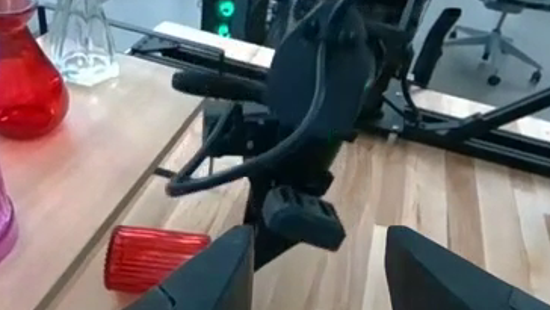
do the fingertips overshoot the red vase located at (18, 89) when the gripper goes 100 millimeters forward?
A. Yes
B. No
B. No
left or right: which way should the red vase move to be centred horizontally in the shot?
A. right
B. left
A. right
